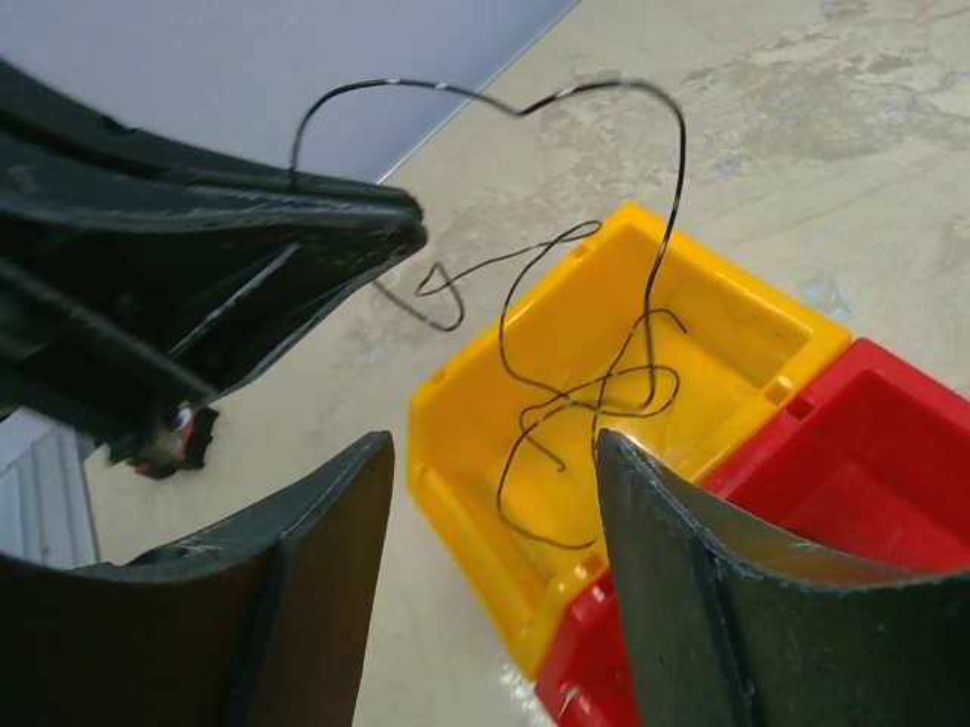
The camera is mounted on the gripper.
TCP to the yellow bin at pixel (x=752, y=347) along tool axis - 94 mm
the yellow bin at pixel (x=752, y=347) sideways correction - Right by 113 mm
